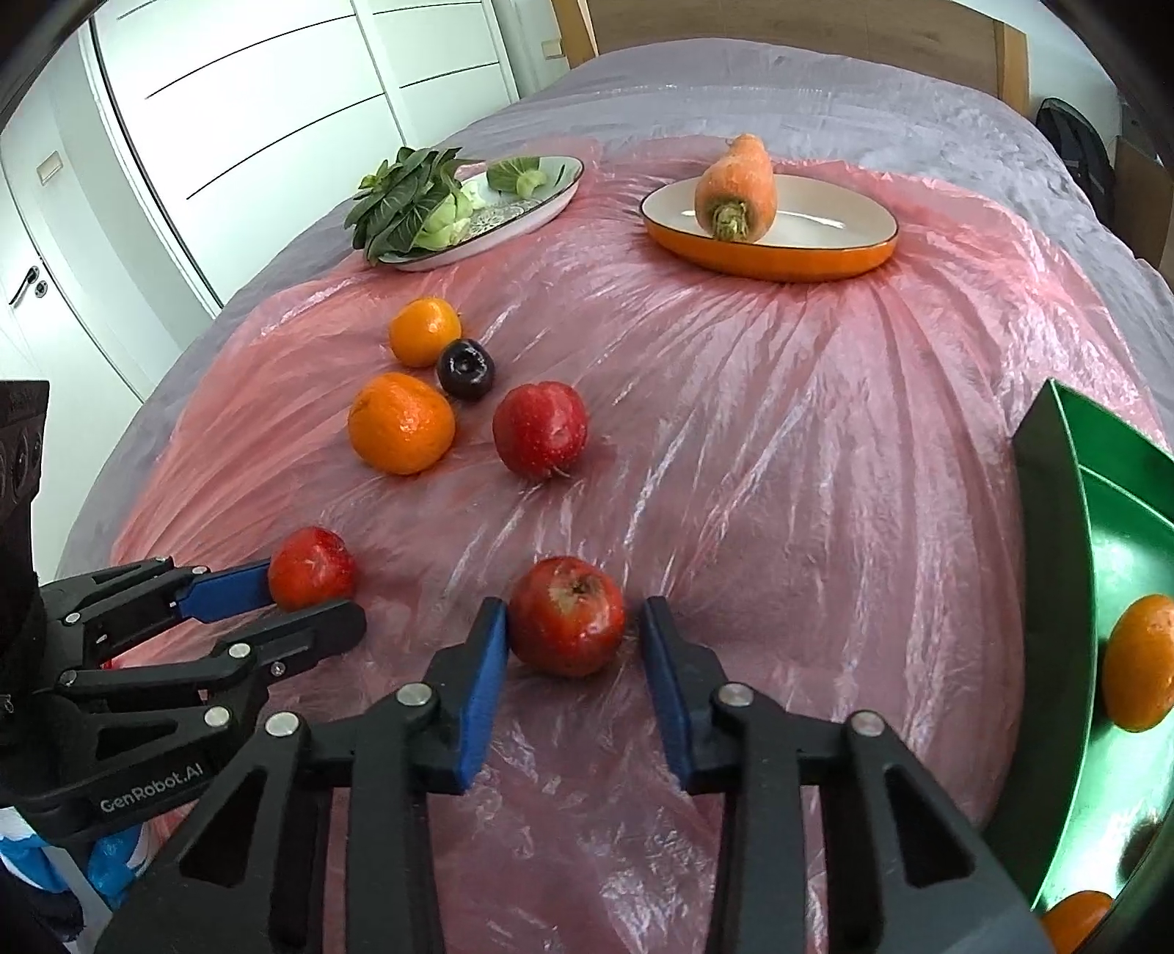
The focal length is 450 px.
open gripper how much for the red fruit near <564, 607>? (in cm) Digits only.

2.9

